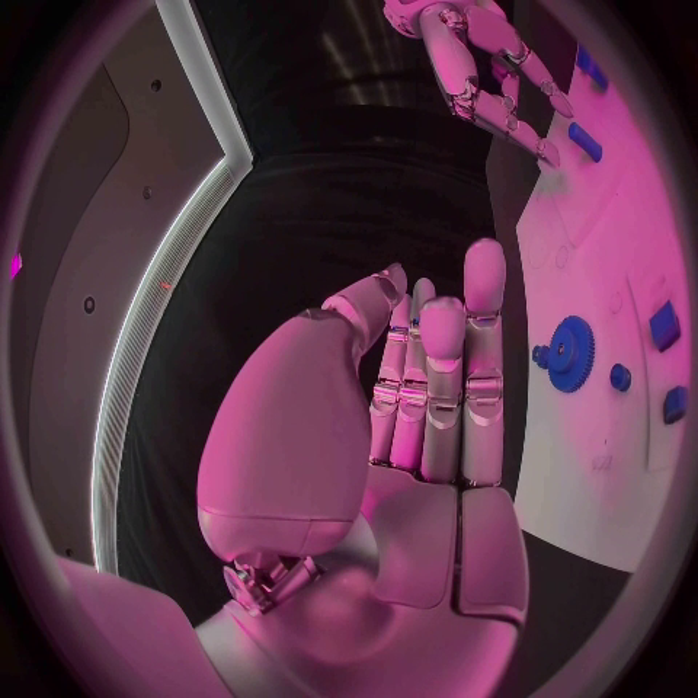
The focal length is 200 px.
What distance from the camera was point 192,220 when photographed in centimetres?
87.9

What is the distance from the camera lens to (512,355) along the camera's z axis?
0.265m

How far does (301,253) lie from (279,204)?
1.208 feet

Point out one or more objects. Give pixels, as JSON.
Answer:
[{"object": "blue gear", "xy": [569, 354]}]

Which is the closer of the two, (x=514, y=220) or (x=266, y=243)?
(x=514, y=220)

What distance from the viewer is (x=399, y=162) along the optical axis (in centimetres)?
91.4

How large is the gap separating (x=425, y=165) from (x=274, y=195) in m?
0.868

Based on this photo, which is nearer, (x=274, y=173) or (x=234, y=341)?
(x=234, y=341)

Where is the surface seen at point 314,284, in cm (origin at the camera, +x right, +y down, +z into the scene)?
(-14.6, -20.5, 75.0)

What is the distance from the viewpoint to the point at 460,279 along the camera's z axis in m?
0.674

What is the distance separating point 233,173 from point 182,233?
0.510m

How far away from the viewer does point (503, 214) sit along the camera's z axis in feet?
1.079

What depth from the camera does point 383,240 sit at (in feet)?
2.527

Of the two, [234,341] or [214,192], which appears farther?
[214,192]

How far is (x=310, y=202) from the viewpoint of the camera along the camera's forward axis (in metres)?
0.893

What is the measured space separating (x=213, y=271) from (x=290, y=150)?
845 millimetres

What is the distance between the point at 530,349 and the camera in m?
0.218

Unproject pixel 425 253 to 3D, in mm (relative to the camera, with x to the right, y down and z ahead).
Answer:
(288, -307, 728)
